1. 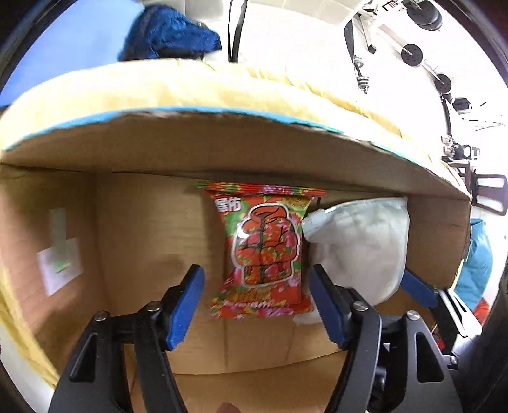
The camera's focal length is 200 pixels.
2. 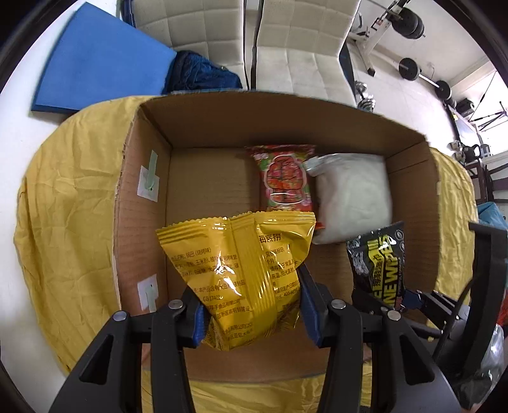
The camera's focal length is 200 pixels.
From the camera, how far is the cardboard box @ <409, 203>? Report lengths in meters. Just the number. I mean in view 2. 0.201
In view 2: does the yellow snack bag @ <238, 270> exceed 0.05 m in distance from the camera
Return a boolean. True
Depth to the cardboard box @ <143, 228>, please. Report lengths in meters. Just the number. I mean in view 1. 0.141
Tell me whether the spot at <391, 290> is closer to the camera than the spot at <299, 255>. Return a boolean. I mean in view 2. False
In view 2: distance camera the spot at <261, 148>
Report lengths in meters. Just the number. 0.218
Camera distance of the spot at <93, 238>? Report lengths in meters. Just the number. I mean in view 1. 0.131
